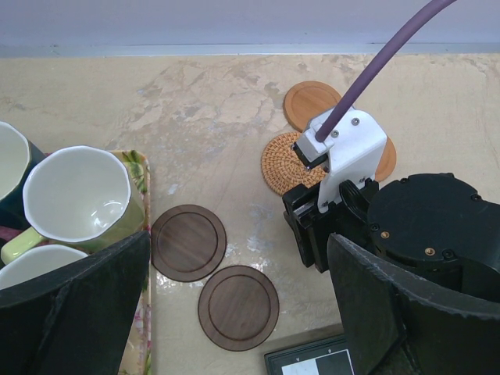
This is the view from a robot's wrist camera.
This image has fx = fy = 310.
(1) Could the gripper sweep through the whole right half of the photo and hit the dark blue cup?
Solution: No
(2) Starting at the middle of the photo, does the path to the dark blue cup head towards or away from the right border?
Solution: Away from
